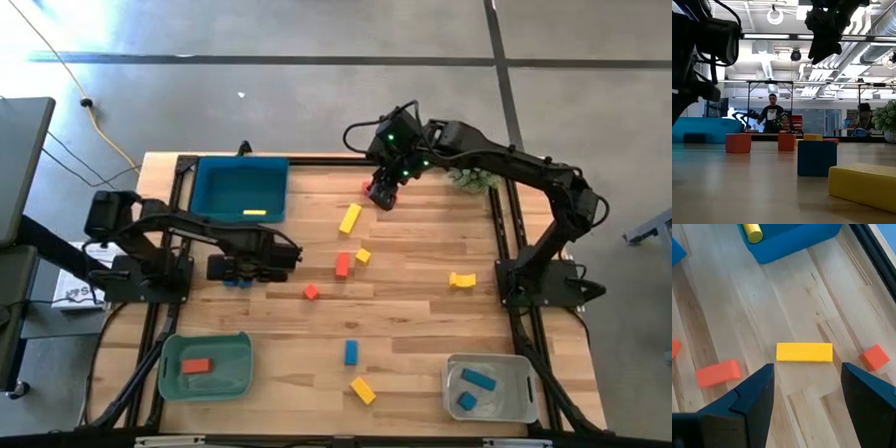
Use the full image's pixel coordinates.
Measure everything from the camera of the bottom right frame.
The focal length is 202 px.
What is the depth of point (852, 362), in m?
0.330
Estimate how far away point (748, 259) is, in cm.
38.9
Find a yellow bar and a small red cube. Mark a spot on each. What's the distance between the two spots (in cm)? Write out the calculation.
Yellow bar: at (804, 352), depth: about 32.5 cm
Small red cube: at (874, 357), depth: about 30.0 cm
Gap across the image: about 10.2 cm
Depth gap = 32.5 - 30.0 = 2.5 cm
Straight-line distance = sqrt(gap across the image^2 + depth gap^2) = sqrt(10.2^2 + 2.5^2) = 10.5 cm
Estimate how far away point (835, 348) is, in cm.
33.7
